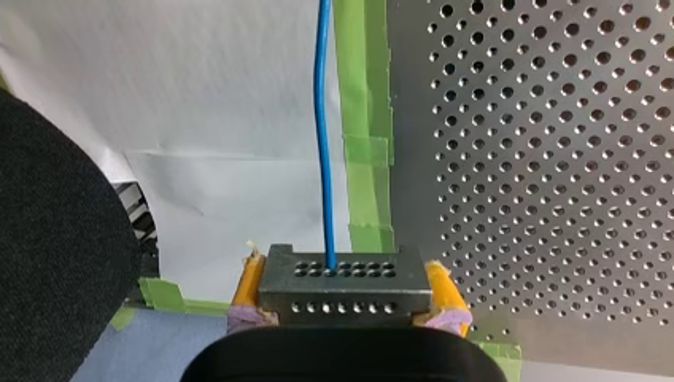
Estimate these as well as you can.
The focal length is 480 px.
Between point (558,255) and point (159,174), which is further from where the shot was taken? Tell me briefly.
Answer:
Point (159,174) is deeper.
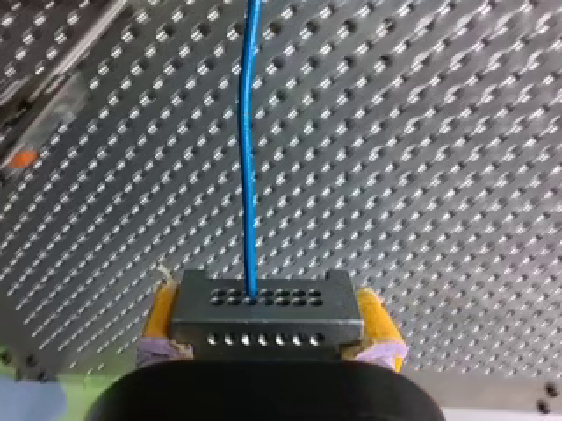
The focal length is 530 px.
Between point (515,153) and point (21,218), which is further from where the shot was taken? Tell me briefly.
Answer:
Point (21,218) is deeper.
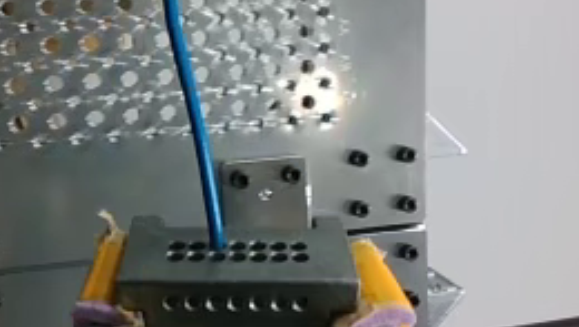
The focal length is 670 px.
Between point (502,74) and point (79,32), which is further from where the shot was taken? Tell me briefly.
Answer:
Point (502,74) is deeper.
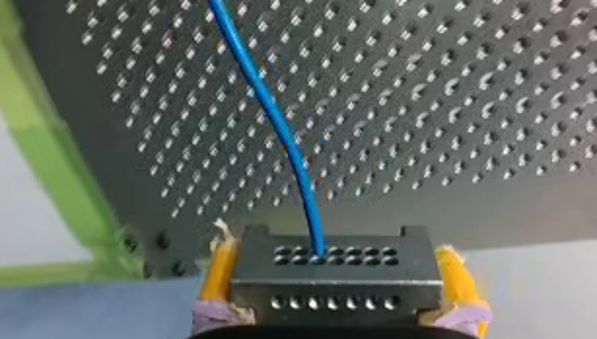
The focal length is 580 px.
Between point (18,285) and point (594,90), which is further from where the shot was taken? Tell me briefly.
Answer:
Point (18,285) is deeper.
